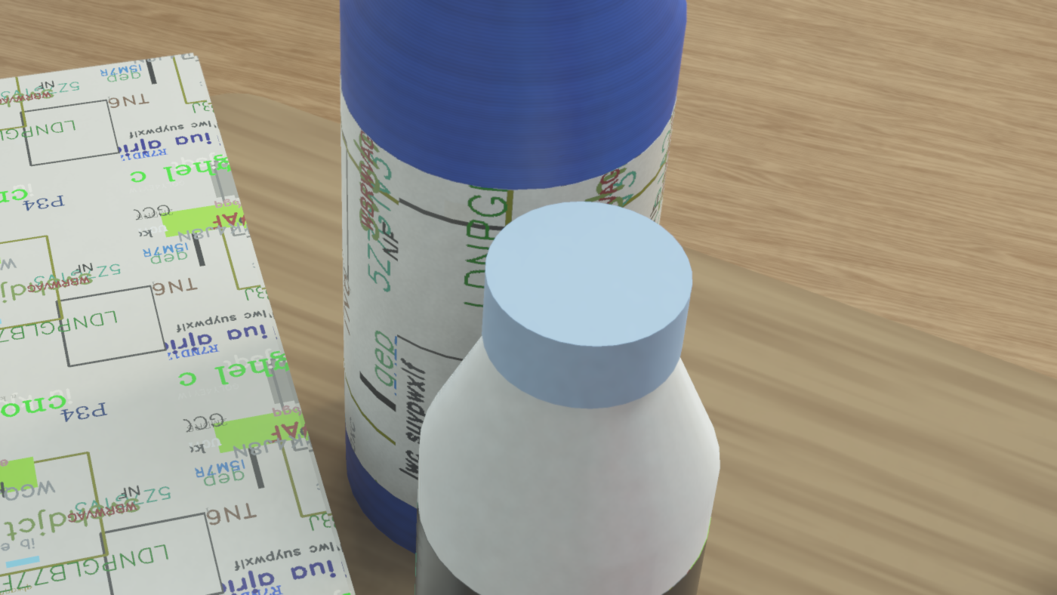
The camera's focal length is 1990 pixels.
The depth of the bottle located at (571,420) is 0.290 metres.
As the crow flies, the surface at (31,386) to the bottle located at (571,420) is 0.153 metres.
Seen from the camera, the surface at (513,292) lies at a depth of 0.284 metres.
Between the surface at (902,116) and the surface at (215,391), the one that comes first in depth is the surface at (215,391).
